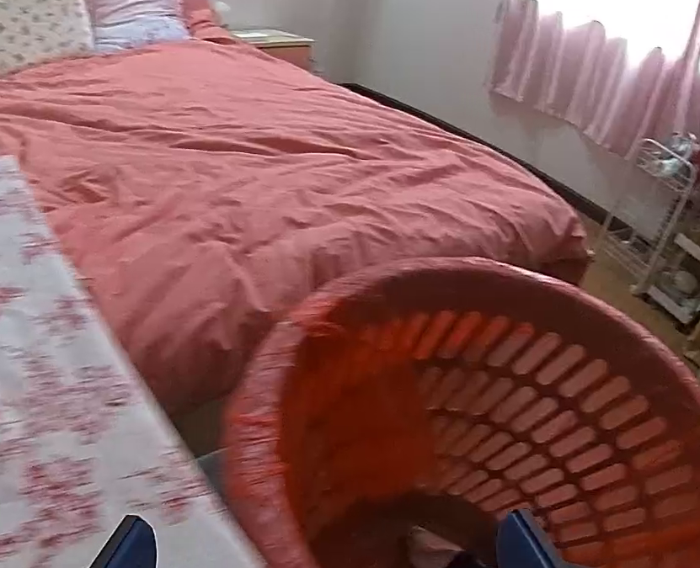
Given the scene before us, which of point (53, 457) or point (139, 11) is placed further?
point (139, 11)

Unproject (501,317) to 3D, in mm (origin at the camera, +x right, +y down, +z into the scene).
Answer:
(100, 20, 333)

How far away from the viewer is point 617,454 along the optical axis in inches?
12.30

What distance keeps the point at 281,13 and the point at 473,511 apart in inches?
110.88

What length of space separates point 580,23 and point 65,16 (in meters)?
2.159

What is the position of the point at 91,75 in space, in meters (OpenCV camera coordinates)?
(-0.857, -0.758, 1.529)

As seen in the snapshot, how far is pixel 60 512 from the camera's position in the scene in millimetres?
144

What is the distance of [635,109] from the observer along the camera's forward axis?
6.249ft

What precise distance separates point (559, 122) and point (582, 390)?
7.570 feet

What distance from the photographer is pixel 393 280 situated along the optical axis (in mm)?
295

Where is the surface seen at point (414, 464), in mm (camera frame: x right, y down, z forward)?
(52, 142, 393)

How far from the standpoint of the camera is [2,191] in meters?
0.320

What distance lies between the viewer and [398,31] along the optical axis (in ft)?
9.203

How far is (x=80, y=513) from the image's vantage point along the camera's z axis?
14.6 cm

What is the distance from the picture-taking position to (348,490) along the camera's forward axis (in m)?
0.378

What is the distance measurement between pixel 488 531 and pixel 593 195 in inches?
87.97

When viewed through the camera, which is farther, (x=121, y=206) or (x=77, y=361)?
(x=121, y=206)

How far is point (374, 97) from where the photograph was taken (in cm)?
309.8

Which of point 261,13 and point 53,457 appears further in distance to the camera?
point 261,13

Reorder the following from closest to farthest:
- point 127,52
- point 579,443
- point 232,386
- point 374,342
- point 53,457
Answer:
point 53,457 < point 374,342 < point 579,443 < point 232,386 < point 127,52

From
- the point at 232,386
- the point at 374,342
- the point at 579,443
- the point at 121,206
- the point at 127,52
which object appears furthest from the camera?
the point at 127,52

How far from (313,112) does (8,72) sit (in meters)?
1.245

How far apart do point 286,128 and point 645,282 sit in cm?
143.3
